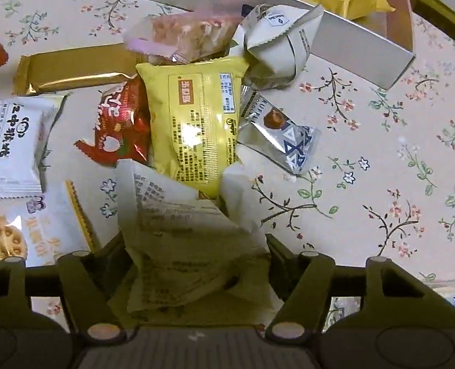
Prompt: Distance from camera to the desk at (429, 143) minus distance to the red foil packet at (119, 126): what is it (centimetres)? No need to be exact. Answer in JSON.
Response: {"answer_cm": 6}

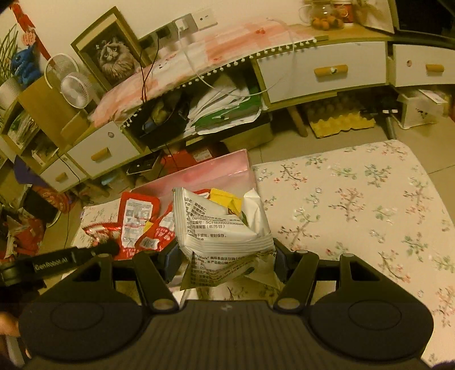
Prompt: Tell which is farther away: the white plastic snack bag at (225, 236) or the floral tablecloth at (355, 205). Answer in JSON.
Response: {"answer": "floral tablecloth"}

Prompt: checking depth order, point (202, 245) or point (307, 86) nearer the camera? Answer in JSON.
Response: {"answer": "point (202, 245)"}

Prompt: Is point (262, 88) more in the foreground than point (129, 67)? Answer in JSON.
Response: {"answer": true}

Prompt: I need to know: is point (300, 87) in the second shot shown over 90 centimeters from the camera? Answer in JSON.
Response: {"answer": false}

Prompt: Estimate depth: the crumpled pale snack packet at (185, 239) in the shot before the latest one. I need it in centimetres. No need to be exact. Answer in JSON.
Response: {"answer_cm": 12}

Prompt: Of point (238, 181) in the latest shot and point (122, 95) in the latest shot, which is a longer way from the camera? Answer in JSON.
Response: {"answer": "point (122, 95) in the latest shot"}

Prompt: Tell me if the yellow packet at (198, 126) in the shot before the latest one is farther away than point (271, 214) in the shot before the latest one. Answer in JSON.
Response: {"answer": false}

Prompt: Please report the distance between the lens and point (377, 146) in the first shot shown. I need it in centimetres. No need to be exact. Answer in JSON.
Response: {"answer_cm": 21}

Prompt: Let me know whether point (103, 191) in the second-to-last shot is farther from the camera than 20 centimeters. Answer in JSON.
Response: {"answer": false}

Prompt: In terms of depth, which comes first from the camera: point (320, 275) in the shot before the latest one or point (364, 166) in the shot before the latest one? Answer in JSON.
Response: {"answer": "point (320, 275) in the shot before the latest one"}

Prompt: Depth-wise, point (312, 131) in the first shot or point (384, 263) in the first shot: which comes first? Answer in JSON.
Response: {"answer": "point (384, 263) in the first shot"}

